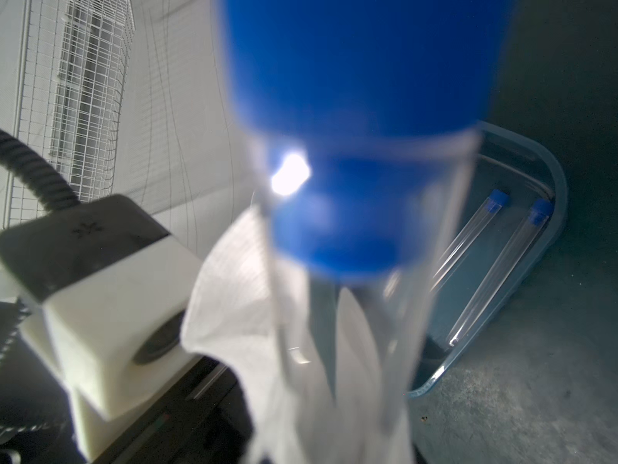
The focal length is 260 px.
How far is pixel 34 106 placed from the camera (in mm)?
451

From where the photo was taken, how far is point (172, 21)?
505mm

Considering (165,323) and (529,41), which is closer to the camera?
(165,323)

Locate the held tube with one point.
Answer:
[361,248]

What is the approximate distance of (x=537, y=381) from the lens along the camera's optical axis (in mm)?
202

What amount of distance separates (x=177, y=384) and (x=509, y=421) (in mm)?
100

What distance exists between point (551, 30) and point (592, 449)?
0.331m

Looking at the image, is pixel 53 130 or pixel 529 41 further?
pixel 53 130

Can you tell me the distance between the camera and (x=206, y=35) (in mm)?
531

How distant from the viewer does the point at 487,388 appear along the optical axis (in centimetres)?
23.2

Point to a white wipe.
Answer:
[237, 306]

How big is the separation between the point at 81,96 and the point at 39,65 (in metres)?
0.056

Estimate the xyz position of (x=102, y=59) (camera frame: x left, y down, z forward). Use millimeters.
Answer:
(343, -268, 465)

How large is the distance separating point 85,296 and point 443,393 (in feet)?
1.034

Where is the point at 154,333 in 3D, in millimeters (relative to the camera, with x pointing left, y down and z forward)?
(39, 24, 70)

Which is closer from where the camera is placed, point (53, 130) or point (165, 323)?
point (165, 323)

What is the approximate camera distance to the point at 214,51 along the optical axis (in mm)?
544

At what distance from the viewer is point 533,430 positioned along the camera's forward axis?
200 millimetres

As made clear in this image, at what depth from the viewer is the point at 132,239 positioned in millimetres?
79
